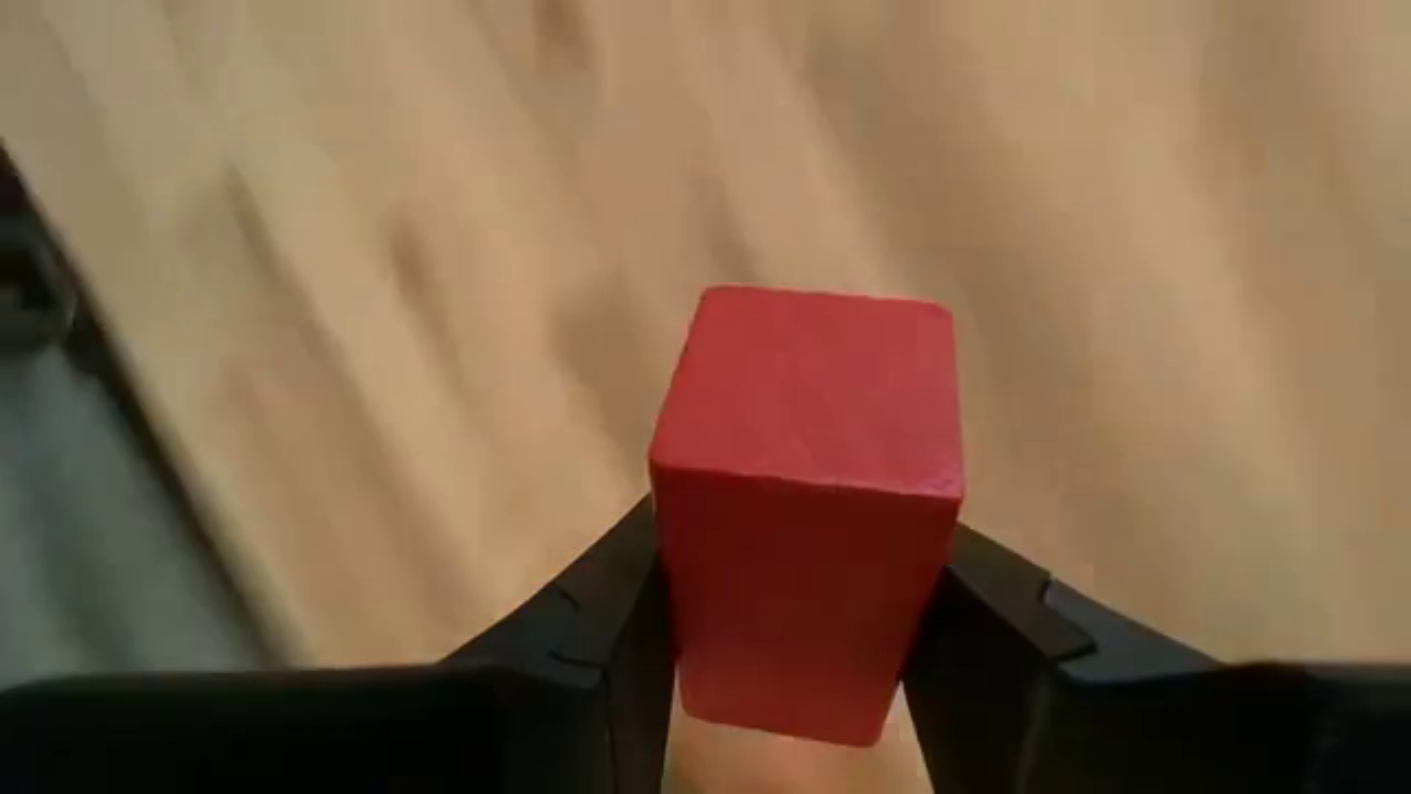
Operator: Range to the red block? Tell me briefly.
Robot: Roughly 7.0 cm.
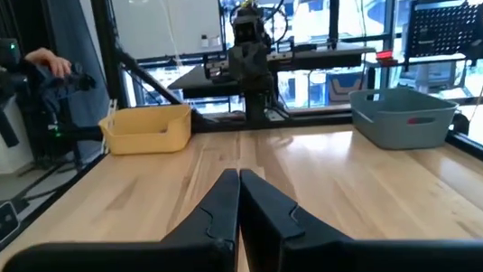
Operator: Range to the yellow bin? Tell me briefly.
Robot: Roughly 64.7 cm.
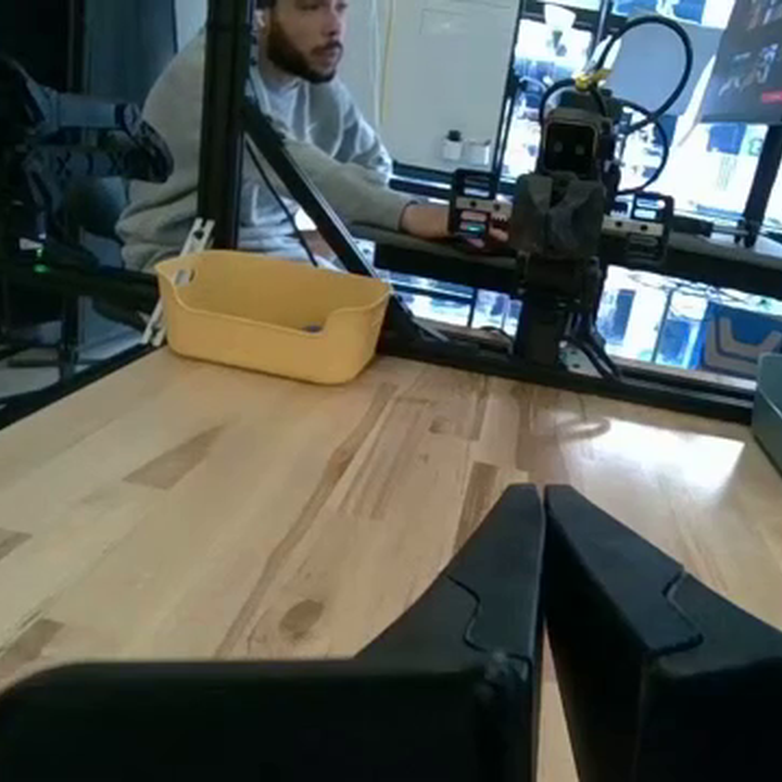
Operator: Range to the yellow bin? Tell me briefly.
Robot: Roughly 62.6 cm.
